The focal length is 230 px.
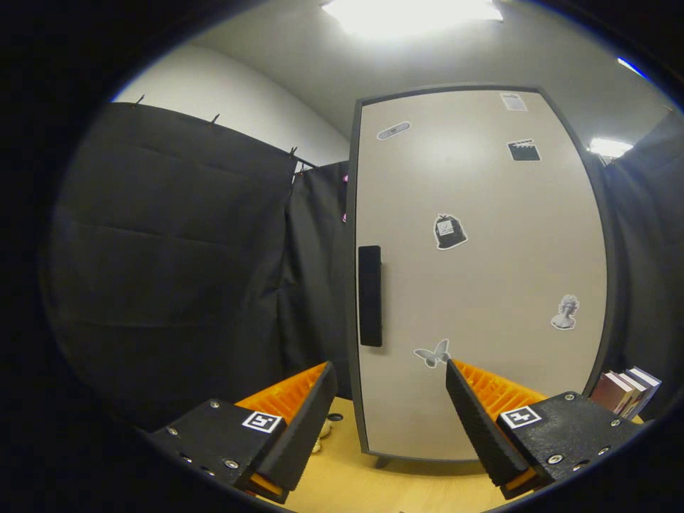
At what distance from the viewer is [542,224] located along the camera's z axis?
0.654 ft

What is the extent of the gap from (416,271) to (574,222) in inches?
8.80

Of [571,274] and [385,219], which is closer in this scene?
[571,274]

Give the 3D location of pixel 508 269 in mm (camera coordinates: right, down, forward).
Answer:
(191, 16, 221)

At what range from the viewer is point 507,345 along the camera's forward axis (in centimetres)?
20.9

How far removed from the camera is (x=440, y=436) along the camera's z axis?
229 millimetres

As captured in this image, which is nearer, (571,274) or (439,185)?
(571,274)

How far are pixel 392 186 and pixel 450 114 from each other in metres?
0.176

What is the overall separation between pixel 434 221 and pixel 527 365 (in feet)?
0.820

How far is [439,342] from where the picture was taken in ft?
0.840

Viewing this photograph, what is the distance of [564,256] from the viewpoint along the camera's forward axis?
0.180 meters

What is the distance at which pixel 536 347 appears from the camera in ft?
0.616

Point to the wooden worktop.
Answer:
(372, 484)

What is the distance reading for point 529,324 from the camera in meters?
0.198

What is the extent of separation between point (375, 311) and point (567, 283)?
24.8 centimetres

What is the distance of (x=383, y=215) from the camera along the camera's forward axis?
316 mm

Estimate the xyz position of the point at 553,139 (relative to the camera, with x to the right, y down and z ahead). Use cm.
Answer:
(27.9, -20.2, 18.4)
